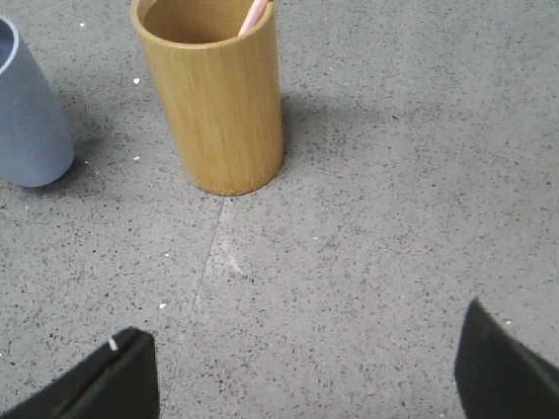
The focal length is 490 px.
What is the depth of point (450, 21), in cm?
47.3
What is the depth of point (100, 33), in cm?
48.5
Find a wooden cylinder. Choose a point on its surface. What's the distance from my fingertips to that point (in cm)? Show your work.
Where the fingertips would meet: at (306, 359), depth ≈ 11.7 cm
Wooden cylinder: at (216, 78), depth ≈ 27.7 cm
Forward = object depth - fingertip depth = 27.7 - 11.7 = 16.0 cm
Right of the fingertips ≈ -4.7 cm
Down from the fingertips ≈ -11.5 cm
Distance = sqrt(forward^2 + right^2 + down^2) = sqrt(16.0^2 + (-4.7)^2 + (-11.5)^2) = 20.3 cm
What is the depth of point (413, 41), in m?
0.46
